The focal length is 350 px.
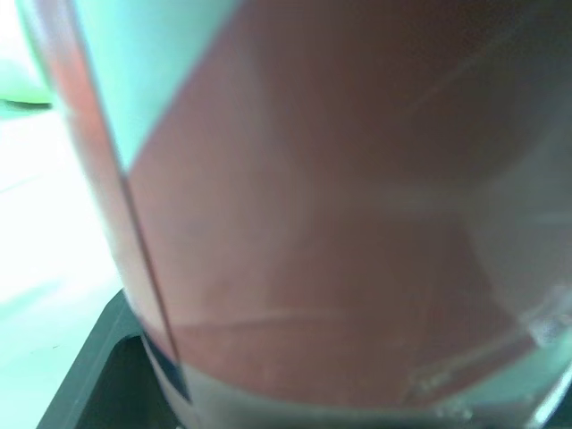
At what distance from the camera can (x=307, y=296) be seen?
0.074 meters

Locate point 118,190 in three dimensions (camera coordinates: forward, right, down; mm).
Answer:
(78, -37, -5)

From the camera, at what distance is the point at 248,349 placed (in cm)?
7.6

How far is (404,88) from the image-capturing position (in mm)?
65

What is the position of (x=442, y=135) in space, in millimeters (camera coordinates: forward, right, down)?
(70, 31, -16)

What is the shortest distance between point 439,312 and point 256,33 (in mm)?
69

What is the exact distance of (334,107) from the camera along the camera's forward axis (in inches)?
2.55

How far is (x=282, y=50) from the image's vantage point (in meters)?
0.062

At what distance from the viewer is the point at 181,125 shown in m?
0.068

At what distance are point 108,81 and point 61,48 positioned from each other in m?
0.016

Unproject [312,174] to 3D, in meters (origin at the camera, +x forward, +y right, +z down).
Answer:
(0.068, 0.005, -0.008)

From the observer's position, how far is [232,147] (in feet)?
0.220

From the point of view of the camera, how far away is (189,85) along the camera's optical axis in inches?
2.56

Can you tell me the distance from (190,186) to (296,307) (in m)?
0.033

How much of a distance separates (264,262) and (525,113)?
6.2 cm

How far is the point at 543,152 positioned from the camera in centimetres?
7.4

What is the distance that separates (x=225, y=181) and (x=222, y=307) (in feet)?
0.090

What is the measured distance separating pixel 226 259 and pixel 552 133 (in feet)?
0.242
